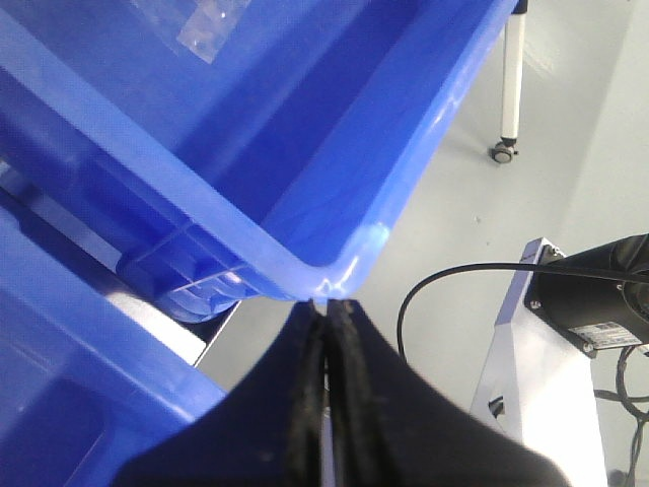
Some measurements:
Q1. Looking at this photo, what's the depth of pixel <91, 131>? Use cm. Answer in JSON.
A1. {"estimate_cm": 16.5}

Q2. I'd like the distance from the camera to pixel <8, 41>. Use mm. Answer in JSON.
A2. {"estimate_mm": 157}

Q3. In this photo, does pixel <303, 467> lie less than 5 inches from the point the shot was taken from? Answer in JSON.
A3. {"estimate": true}

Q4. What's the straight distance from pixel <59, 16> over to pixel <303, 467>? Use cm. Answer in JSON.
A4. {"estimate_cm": 35.1}

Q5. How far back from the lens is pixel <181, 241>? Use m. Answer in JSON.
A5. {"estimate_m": 0.223}

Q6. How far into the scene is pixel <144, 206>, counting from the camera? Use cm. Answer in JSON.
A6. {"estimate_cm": 21.6}

